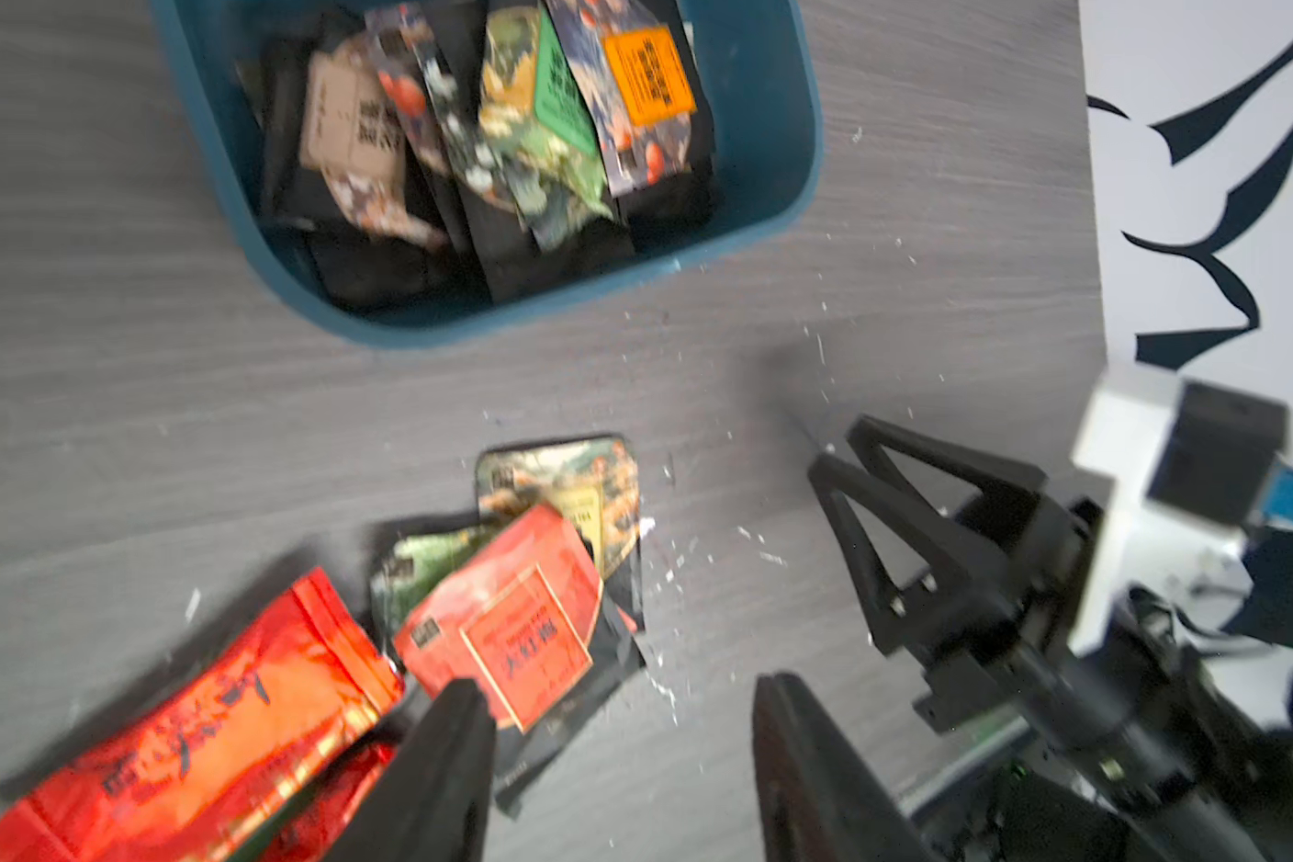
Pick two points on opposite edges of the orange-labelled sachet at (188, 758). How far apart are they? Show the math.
Physical size ≈ 4.9 cm
Edges: (152, 712), (249, 835)
Apparent size = √((249 - 152)² + (835 - 712)²) = 157 px
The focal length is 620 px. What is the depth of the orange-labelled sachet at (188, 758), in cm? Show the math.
Distance from the camera = focal length · physical size / apparent size = 620 · 4.9 / 157 = 19.4 cm
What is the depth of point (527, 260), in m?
0.238
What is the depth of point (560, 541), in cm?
25.6
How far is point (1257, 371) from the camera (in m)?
0.541
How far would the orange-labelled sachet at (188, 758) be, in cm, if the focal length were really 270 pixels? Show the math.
Distance from the camera = focal length · physical size / apparent size = 270 · 4.9 / 157 = 8.4 cm
